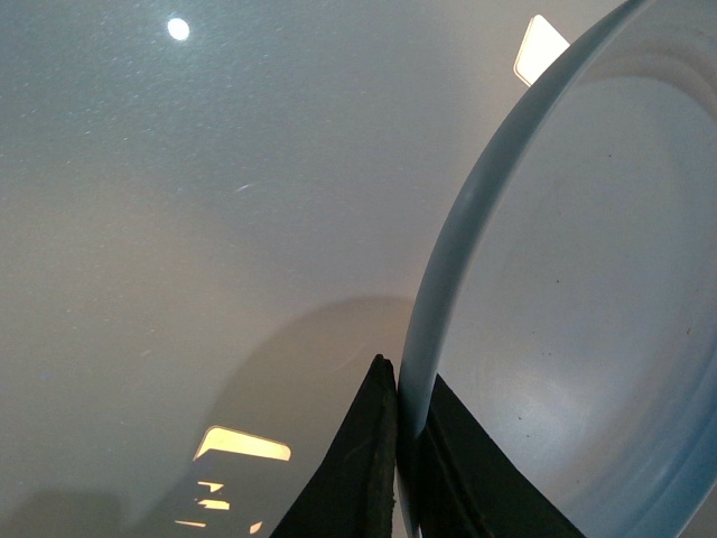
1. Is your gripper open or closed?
Closed on the dish's rim
2. From the camera, how far is the spot at pixel column 52, row 129, in cm?
20.2
3. dist the plate near column 583, row 281 to the spot at pixel column 315, row 237, in cm?
15.4
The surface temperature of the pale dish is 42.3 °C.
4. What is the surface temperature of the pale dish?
The pale dish's surface temperature is 42.3 °C.
5. depth from camera for the plate near column 583, row 281
Give it in cm.
13.9
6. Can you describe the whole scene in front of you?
Your black gripper fingers are pinching the edge of a pale, round dish that is partly cut off at the right side of the view. Behind it is a smooth grey surface with shadows and a few bright reflections of light. The dish has a few tiny dark specks but holds no food or objects in the part that can be seen.
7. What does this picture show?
A black gripper is holding the rim of a pale blue-white dish above a smooth grey surface.
